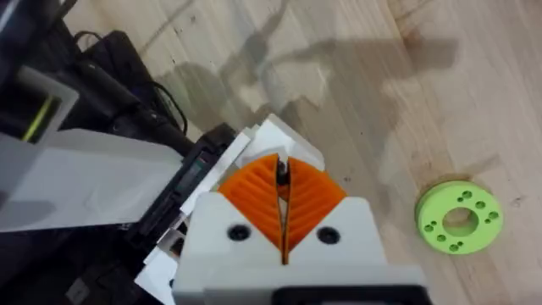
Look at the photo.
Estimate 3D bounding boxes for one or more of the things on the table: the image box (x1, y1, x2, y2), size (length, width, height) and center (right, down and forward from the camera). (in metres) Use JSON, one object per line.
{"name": "green round disc", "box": [416, 181, 503, 254], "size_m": [0.090, 0.084, 0.021], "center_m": [0.215, 0.073, 0.360]}

